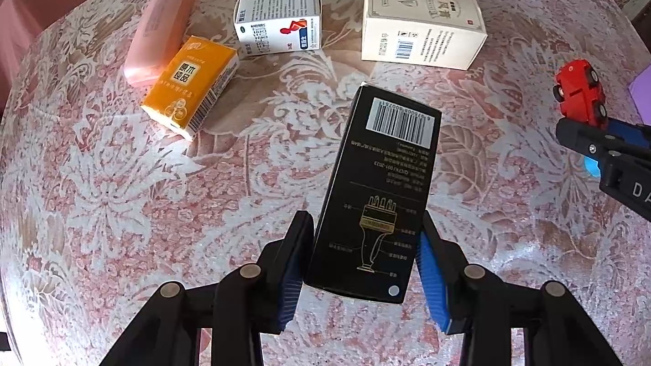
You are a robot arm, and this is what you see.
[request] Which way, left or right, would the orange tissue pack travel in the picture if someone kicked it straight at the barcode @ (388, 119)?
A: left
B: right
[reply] B
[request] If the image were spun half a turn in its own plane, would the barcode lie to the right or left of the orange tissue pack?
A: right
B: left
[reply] B
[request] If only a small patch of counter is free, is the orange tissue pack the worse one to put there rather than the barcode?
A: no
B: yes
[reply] B
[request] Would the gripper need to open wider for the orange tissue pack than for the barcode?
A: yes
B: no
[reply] A
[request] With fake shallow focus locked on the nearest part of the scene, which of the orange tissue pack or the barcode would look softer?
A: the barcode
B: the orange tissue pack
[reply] B
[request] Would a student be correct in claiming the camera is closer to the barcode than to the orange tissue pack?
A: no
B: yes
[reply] B
